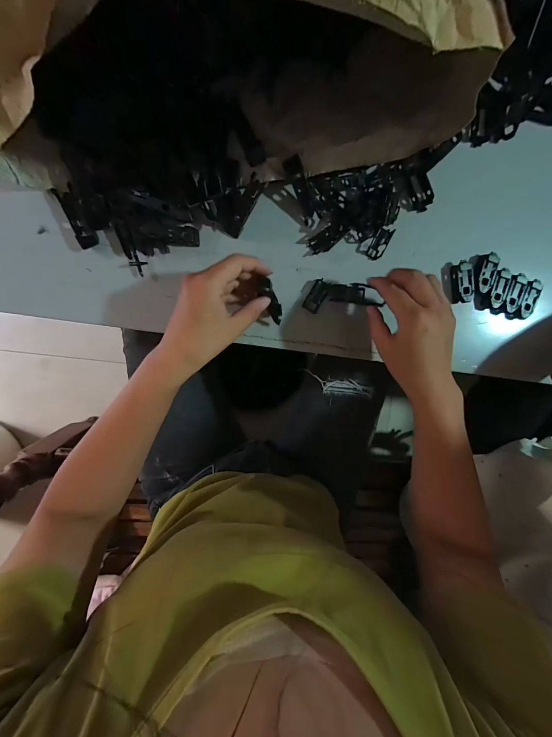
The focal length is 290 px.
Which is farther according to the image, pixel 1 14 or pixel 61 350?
pixel 61 350

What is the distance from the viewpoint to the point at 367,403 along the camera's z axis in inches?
18.92

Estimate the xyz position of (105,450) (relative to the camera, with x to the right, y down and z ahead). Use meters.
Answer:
(-0.162, 0.077, 0.279)

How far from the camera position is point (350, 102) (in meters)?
0.304

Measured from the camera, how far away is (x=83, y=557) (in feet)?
0.809

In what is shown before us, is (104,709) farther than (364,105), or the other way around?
(364,105)

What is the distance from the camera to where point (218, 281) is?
25.5 centimetres

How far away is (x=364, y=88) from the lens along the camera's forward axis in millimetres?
301

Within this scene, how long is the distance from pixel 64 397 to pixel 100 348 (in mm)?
183

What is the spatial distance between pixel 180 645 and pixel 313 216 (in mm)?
397

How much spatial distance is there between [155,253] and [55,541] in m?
0.290

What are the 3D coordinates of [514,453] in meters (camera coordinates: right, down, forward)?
(0.358, 0.127, 0.443)

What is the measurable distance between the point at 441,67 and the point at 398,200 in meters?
0.112

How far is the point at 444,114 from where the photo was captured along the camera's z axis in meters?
0.276

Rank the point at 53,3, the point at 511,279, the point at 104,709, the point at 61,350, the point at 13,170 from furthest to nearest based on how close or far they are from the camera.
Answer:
the point at 61,350, the point at 511,279, the point at 13,170, the point at 53,3, the point at 104,709

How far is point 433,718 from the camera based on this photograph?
16.2 centimetres

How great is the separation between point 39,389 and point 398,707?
3.516 feet

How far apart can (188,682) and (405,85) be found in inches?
19.47

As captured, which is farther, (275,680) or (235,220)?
(235,220)

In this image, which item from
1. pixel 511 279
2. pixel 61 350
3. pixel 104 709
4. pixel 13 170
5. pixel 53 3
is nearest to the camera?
pixel 104 709

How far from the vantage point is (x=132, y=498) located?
64.3 centimetres

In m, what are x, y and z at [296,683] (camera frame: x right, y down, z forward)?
(0.012, 0.180, 0.168)

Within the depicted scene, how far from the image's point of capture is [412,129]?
0.287 m
